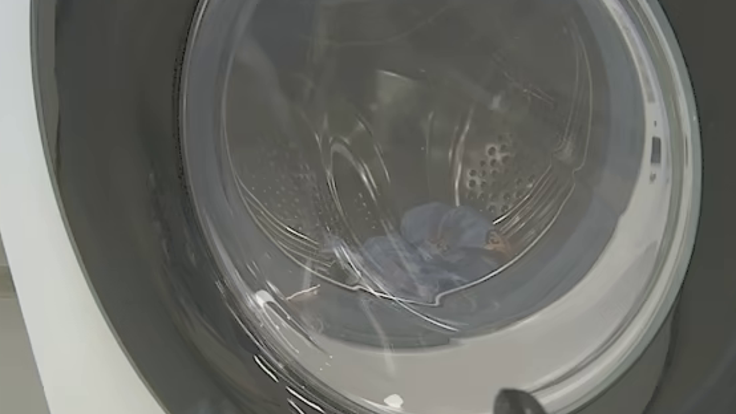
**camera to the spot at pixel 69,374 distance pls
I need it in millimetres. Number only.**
492

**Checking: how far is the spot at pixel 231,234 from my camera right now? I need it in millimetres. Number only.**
468

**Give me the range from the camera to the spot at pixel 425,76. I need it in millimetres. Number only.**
457

